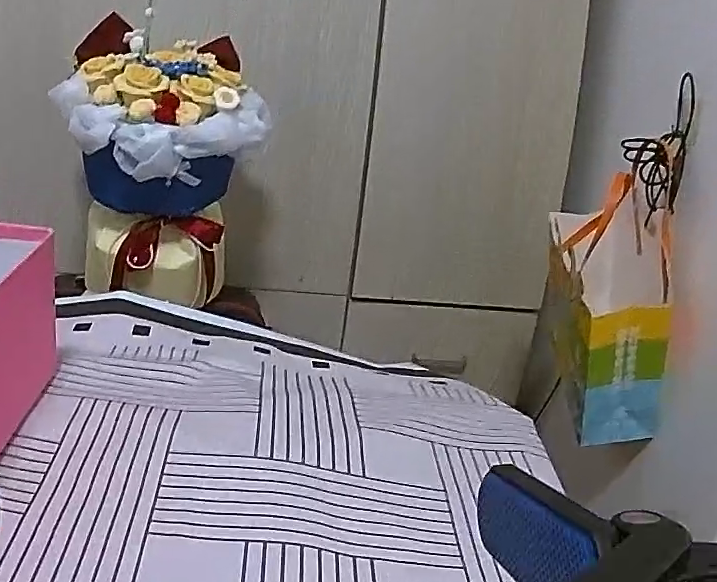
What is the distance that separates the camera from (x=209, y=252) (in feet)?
3.214

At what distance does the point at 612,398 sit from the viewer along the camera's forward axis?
86.0cm

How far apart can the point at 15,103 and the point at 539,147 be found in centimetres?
85.3

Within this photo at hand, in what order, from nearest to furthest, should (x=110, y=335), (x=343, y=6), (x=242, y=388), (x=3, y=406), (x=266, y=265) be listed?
(x=3, y=406), (x=242, y=388), (x=110, y=335), (x=343, y=6), (x=266, y=265)

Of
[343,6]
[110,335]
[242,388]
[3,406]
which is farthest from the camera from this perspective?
[343,6]

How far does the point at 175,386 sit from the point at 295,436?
0.108 metres

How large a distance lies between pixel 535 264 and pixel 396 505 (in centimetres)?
89.1

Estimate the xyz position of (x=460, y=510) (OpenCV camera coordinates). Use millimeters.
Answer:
(69, 141, 468)

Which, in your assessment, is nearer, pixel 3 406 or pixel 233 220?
pixel 3 406

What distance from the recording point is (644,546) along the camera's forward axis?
3.27 inches

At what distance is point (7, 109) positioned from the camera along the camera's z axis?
3.454 ft

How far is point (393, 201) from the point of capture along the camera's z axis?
120.5cm

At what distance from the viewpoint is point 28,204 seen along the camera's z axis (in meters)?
1.109

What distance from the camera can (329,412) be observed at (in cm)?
55.1

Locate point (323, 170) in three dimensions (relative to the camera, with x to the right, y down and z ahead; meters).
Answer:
(-0.053, -0.190, 1.171)

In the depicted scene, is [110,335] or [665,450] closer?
[110,335]

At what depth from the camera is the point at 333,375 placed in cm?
63.9

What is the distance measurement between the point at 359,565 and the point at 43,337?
26.7cm

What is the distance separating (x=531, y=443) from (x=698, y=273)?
0.393m

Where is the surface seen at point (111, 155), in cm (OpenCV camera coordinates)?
(-29.6, -16.6, 85.9)

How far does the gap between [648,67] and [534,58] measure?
0.704 ft

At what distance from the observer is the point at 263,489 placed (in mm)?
441

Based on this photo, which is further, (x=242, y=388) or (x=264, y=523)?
(x=242, y=388)
